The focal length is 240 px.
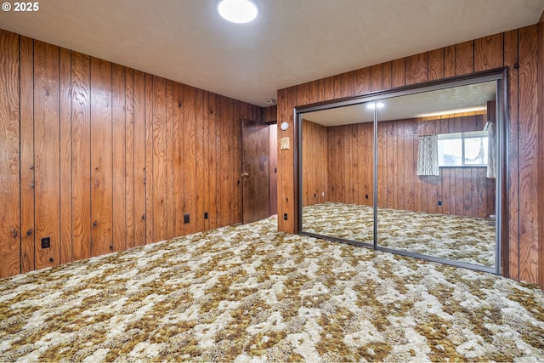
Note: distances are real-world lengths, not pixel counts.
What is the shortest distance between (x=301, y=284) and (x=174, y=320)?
109cm

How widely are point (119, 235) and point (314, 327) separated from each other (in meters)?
2.76

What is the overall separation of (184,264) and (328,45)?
2.91 meters

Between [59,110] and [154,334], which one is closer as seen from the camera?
[154,334]

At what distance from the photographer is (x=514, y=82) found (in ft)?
7.51

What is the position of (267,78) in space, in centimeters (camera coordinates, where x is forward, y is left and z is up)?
(356, 7, 154)

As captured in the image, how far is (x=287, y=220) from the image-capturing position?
4004 mm

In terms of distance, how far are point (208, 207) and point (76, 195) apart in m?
1.88

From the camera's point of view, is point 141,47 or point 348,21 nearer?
point 348,21

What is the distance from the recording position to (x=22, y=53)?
242cm

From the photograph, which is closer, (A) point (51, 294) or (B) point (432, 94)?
(A) point (51, 294)

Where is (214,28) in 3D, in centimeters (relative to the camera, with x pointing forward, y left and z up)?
(227, 55, 146)

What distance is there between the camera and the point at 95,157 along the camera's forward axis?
9.59 ft

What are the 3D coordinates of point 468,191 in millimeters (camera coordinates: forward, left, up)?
(5230, -4327, -224)

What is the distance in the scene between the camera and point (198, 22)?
218 cm

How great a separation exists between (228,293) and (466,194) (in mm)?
5713

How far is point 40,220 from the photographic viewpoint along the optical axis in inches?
99.7

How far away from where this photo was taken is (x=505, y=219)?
7.64ft

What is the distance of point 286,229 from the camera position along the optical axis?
4031 millimetres

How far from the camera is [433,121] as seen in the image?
18.9ft

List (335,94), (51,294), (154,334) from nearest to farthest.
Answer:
(154,334) < (51,294) < (335,94)

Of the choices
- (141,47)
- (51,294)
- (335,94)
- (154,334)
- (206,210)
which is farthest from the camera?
(206,210)

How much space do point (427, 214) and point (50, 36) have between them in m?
7.02
